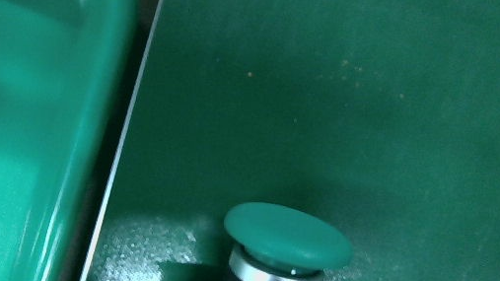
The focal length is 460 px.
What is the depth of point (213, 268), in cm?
15.3
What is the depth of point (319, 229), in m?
0.14
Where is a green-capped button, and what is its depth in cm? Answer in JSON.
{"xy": [287, 239], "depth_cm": 13.1}
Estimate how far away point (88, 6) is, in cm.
17.7
